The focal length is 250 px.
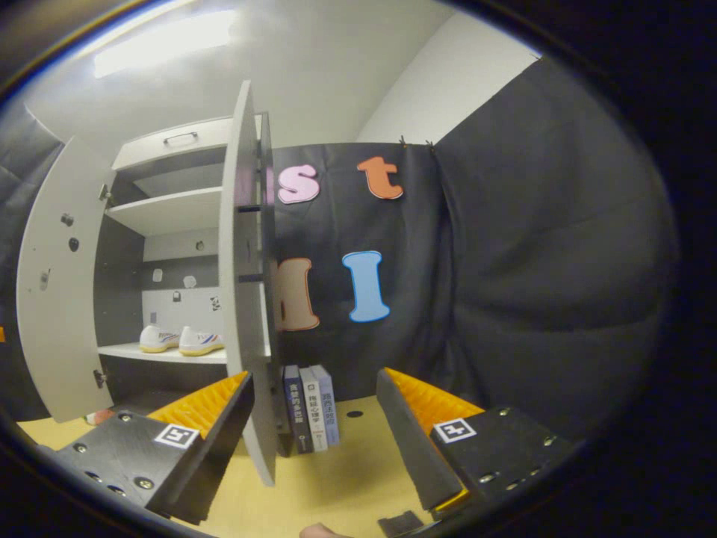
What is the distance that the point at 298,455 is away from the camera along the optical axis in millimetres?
413

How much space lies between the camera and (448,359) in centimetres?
98.0

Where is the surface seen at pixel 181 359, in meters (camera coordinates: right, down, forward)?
(-0.371, 0.225, 0.376)

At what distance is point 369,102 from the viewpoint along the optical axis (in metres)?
1.76

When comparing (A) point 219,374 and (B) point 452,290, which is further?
(B) point 452,290

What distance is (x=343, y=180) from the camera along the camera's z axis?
3.437 ft

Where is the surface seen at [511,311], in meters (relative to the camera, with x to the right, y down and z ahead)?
(0.579, 0.166, 0.741)

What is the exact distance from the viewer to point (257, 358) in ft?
1.03

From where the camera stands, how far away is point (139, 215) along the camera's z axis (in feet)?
1.58

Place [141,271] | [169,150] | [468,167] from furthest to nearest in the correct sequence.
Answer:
1. [468,167]
2. [141,271]
3. [169,150]

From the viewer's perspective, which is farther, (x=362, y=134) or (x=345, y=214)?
(x=362, y=134)

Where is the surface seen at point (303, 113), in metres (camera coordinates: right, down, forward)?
(-0.430, -1.693, 1.795)

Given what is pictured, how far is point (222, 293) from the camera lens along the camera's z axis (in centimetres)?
21.2

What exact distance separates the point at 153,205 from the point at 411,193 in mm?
1054

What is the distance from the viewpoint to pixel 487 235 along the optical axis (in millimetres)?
871

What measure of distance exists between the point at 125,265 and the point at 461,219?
1353 mm

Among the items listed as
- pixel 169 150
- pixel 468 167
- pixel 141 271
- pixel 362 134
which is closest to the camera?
pixel 169 150

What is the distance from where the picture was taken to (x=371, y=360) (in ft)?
2.95

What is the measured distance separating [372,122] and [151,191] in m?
2.06

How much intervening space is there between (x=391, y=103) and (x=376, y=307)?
1.88m

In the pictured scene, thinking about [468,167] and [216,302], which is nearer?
[216,302]

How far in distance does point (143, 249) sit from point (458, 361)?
1.43 meters

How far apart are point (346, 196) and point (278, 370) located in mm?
864
